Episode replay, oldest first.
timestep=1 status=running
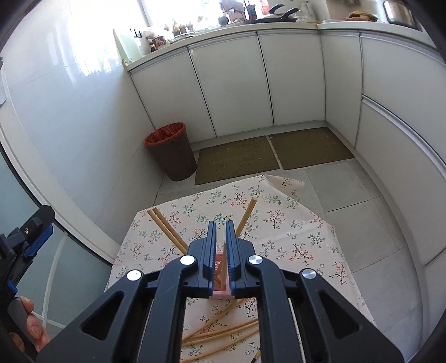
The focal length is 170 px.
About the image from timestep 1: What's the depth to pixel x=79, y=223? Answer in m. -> Approximately 0.348 metres
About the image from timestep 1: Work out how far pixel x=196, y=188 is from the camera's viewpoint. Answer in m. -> Approximately 0.964 metres
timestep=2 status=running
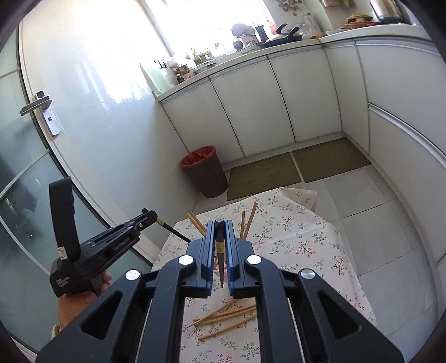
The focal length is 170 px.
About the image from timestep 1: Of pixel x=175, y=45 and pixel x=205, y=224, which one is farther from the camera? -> Pixel x=175, y=45
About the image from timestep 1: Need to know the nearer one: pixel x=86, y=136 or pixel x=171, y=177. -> Pixel x=86, y=136
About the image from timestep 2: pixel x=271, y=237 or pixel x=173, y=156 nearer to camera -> Pixel x=271, y=237
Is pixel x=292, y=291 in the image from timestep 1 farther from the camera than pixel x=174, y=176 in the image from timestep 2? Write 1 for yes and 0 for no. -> 0
